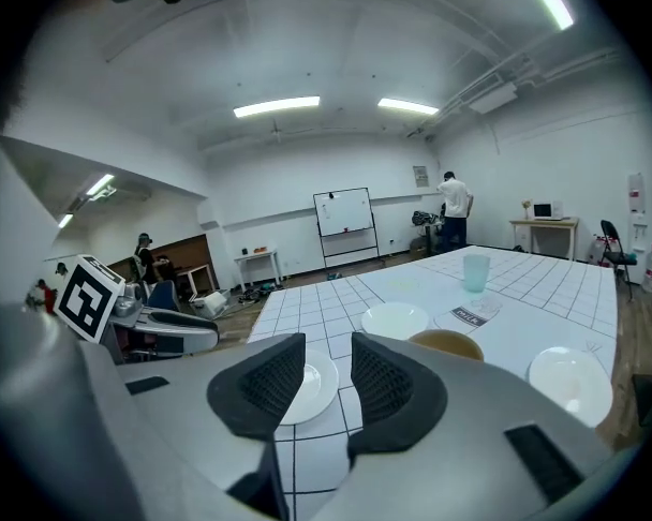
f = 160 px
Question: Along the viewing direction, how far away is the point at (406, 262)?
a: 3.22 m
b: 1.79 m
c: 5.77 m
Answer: a

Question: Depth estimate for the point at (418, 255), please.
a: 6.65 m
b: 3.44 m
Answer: b

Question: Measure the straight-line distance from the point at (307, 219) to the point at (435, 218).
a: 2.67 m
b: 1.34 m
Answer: a

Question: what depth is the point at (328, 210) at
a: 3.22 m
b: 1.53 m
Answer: a

